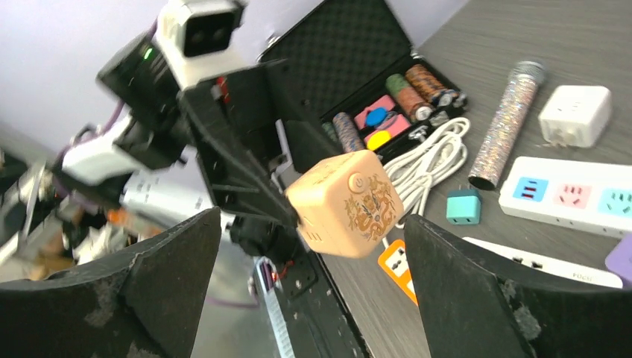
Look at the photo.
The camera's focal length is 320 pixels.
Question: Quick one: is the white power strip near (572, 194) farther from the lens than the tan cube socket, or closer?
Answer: farther

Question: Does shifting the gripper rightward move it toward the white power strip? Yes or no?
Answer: yes

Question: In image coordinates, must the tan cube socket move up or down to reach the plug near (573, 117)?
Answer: up

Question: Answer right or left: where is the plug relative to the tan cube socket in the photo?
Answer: right

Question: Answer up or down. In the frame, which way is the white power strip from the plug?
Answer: down

